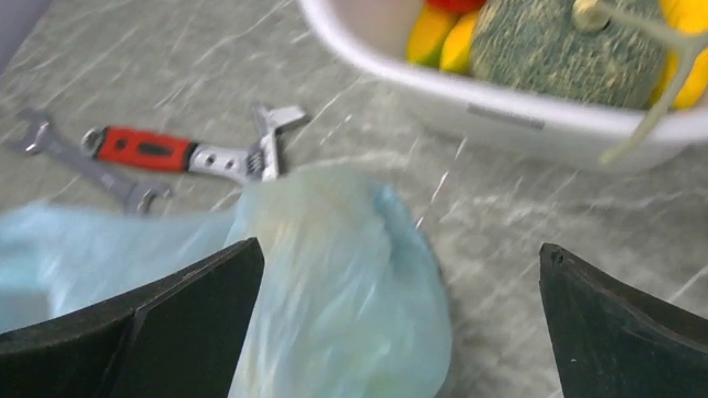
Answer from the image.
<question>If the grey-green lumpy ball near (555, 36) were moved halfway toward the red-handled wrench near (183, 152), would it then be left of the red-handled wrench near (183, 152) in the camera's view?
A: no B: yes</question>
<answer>A: no</answer>
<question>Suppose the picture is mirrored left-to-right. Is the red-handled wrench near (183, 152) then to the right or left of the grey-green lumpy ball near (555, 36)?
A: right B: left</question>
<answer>A: right</answer>
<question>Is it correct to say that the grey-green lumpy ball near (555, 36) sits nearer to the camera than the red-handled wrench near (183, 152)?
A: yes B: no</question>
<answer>A: yes</answer>
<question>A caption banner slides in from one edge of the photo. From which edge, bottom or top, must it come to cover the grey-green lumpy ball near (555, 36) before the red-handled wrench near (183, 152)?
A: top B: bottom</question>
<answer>A: top</answer>
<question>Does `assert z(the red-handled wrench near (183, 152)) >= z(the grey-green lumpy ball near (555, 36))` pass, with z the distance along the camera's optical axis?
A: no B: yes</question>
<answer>B: yes</answer>
